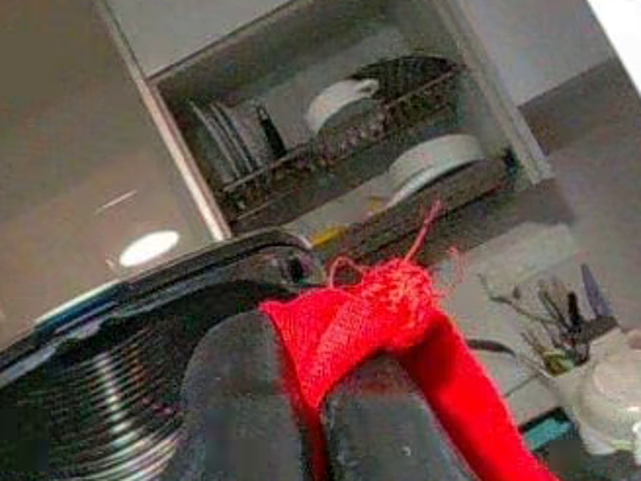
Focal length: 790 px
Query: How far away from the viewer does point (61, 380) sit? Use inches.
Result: Roughly 33.4in from the viewpoint.
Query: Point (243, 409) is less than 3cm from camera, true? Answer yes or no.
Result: No.
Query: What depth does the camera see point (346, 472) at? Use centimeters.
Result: It's roughly 6.7cm from the lens.
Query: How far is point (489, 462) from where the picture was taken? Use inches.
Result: Maybe 3.3in.
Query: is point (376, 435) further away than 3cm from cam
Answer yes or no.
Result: Yes.
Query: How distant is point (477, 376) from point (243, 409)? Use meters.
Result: About 0.031m, straight-line.
